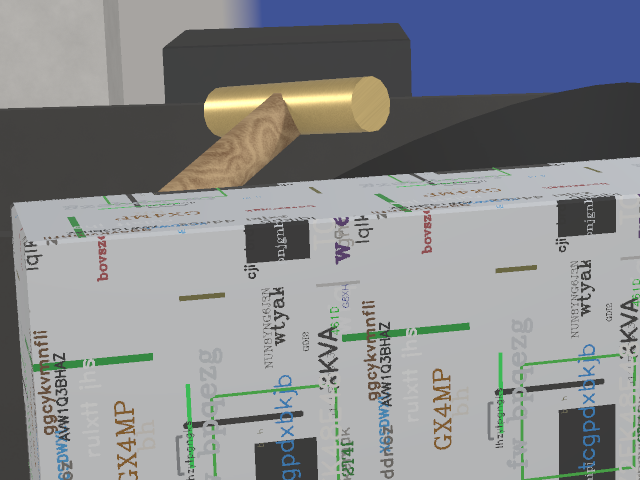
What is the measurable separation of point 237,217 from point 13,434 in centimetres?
23.2

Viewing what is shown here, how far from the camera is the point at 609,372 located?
379 mm

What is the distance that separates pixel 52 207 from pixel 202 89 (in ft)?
11.202

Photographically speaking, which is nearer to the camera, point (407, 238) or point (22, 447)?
point (407, 238)

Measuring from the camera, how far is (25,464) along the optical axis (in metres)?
0.565

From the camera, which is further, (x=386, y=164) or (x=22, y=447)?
(x=386, y=164)

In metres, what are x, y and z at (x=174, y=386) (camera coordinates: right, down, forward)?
(-0.032, 0.032, 0.354)

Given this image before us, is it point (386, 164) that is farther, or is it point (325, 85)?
point (325, 85)

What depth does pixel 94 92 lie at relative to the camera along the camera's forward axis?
292.9 centimetres

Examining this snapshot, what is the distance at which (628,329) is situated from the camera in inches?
14.89

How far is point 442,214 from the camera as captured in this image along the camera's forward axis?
1.187 ft

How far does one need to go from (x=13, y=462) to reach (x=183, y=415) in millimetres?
227

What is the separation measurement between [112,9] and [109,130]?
2.136 metres

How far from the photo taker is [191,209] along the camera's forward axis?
37.3 cm

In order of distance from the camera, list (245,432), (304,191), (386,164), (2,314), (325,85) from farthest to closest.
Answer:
(325,85) > (386,164) > (2,314) > (304,191) > (245,432)

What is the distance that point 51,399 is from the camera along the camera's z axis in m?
0.348

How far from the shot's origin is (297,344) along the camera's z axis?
359mm

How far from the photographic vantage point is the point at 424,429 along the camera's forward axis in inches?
14.58

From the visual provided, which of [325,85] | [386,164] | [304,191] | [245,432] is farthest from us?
[325,85]

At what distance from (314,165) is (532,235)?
56.9cm

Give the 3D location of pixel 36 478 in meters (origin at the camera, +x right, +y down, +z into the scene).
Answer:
(-0.065, 0.055, 0.371)

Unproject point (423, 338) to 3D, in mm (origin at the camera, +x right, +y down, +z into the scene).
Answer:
(24, 22, 366)

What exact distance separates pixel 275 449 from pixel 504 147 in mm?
293
